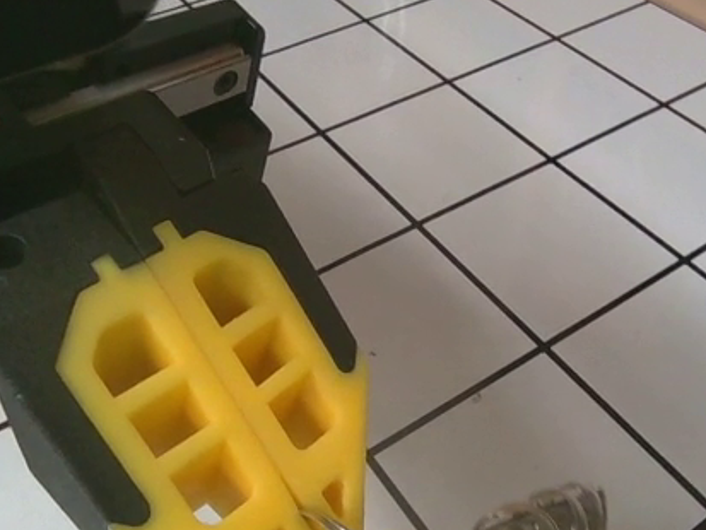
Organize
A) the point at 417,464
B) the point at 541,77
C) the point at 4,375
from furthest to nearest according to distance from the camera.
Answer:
the point at 541,77, the point at 417,464, the point at 4,375

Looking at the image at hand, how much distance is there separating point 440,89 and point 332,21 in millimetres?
117

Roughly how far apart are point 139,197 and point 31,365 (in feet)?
0.105

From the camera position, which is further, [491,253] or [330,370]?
[491,253]

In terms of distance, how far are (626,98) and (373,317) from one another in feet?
0.816

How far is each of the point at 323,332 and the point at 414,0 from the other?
1.570ft

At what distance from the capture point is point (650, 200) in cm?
38.2

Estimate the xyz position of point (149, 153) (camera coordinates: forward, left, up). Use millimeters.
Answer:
(116, 34, 19)

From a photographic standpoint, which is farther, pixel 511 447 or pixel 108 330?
pixel 511 447

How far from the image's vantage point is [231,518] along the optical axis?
3.91 inches

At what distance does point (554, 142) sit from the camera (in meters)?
0.418

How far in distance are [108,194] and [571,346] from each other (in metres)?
0.253

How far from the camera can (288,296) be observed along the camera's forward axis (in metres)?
0.117

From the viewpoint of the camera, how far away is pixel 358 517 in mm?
109

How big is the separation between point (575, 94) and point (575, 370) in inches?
8.74

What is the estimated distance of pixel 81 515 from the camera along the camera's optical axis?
103mm

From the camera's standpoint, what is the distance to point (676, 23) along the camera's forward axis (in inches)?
20.26

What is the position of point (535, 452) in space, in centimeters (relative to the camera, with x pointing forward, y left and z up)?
(27.6, -7.7, -7.8)

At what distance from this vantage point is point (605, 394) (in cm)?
29.4

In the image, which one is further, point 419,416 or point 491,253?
point 491,253

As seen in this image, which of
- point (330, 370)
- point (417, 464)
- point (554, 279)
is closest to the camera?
point (330, 370)

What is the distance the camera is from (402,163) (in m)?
0.407

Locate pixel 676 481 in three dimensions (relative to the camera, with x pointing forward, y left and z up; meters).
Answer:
(0.265, -0.132, -0.088)
